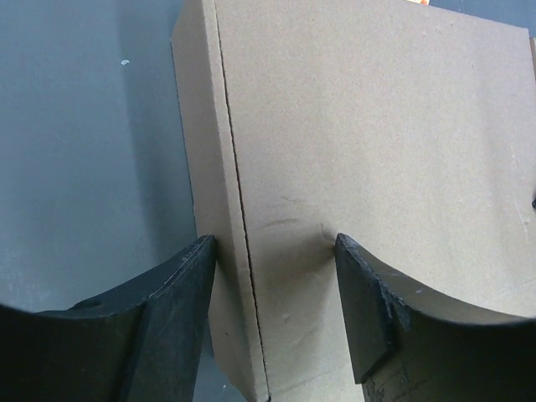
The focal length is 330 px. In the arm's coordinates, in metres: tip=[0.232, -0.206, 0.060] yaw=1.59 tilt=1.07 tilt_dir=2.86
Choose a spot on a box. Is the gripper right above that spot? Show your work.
Box: at (374, 121)
Where the gripper would land: (274, 243)
Offset right in the picture: about 0.051 m
Offset up in the picture: about 0.062 m
Picture right, in the arm's axes = (cos(yaw), sin(yaw)) = (cos(1.59), sin(1.59)) = (-0.019, 1.000)
Picture up, in the arm's axes = (-sin(yaw), cos(yaw)) = (-1.000, -0.019)
Move = offset right * picture right + offset up * picture up = 0.051 * (-0.019, 1.000) + 0.062 * (-1.000, -0.019) = (-0.063, 0.050) m
New position = tip + move = (0.232, -0.206) + (-0.063, 0.050) = (0.169, -0.156) m
Length of the move = sqrt((-0.063)^2 + 0.050^2) = 0.080 m
Lined up (within 0.02 m)? 0.080 >= 0.02, so no
